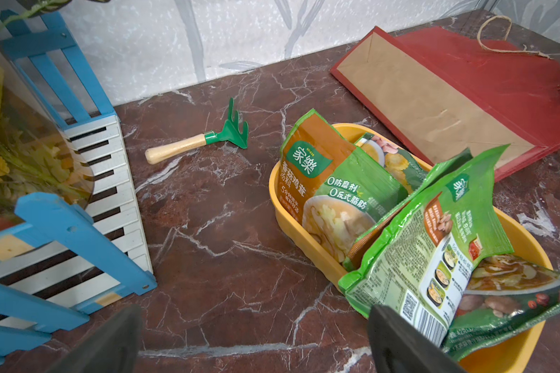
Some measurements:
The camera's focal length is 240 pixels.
### How far apart are the jaw tips and the yellow tray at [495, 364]? I need it in m.
0.208

### From the jaws, how far left or right is the green packet at [517, 293]? I need it in m. Positive means right.
0.208

### Still short of the green packet at [517, 293] after the jaws advance 0.1 m straight ahead? (Y/N)
N

